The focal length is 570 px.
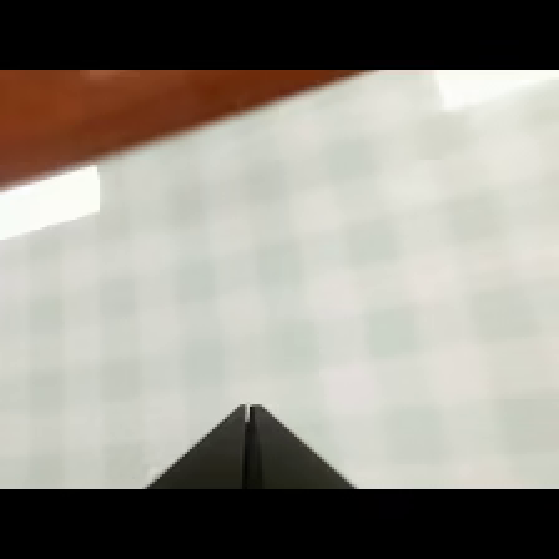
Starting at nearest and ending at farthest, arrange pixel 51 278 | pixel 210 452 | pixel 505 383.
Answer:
pixel 210 452 < pixel 505 383 < pixel 51 278

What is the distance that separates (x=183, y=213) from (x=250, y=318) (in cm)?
13.5

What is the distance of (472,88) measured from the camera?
48.4 cm

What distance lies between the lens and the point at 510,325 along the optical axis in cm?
42.6

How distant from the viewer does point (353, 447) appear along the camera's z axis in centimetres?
44.1

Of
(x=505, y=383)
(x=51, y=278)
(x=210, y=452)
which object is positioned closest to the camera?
(x=210, y=452)

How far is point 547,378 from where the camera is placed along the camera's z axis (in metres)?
0.406

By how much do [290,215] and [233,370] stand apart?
15.0 cm

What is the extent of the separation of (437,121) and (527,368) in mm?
220

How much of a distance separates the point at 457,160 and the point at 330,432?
24.7cm

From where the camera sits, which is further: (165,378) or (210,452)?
(165,378)

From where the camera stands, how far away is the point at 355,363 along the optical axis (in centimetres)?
45.8

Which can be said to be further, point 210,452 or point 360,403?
point 360,403

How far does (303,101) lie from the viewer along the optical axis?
541mm

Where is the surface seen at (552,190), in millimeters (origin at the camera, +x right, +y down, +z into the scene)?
(237, -92, 440)

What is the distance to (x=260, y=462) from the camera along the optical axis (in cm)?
15.5

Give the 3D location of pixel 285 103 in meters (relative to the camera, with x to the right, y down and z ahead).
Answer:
(0.041, -0.198, 0.547)

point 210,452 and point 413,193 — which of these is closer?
point 210,452

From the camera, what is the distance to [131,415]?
51.0 centimetres

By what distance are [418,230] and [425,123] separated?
0.320 feet

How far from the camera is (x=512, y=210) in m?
0.447

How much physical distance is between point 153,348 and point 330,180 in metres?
0.221

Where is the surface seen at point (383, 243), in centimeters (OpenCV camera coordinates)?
(11.8, -5.7, 48.1)
